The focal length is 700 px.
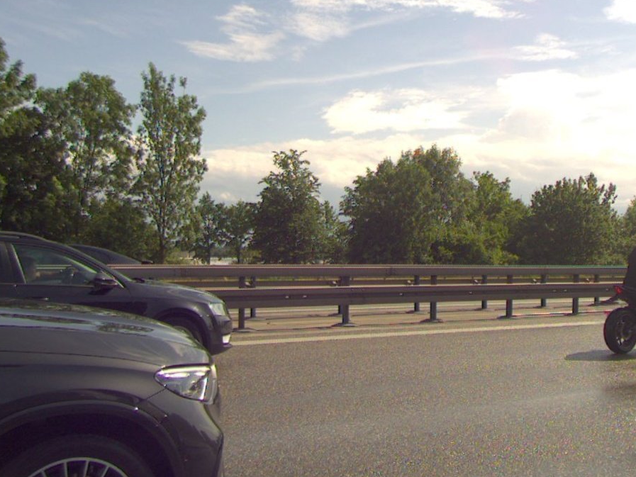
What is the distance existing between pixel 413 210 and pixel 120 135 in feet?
59.1

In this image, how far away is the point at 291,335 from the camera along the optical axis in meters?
10.2

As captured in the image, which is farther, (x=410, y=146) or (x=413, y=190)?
(x=410, y=146)

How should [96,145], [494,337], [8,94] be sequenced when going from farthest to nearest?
1. [96,145]
2. [8,94]
3. [494,337]

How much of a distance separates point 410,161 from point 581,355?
3697 centimetres

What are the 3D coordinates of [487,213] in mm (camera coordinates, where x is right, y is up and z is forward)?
(14652, 2028, 59865)

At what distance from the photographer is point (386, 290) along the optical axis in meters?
12.6

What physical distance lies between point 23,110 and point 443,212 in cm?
3019

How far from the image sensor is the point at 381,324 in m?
11.7

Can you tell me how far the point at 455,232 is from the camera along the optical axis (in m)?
47.3

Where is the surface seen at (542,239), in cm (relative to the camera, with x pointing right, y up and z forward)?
(1632, -12, 5044)

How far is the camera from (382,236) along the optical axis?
43.6 metres

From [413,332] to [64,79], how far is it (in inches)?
1261

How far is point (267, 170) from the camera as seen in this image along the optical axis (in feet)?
171

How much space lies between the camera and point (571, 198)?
5108 cm

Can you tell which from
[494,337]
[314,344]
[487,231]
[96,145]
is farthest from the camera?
[487,231]

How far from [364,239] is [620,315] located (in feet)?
118

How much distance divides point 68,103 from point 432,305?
28.7 meters

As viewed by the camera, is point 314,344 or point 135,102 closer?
point 314,344

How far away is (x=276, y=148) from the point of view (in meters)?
52.0

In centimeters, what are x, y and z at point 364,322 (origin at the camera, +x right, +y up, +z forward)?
(81, -138, 1187)

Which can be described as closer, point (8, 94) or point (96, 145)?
point (8, 94)

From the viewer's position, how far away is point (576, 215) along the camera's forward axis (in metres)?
49.9
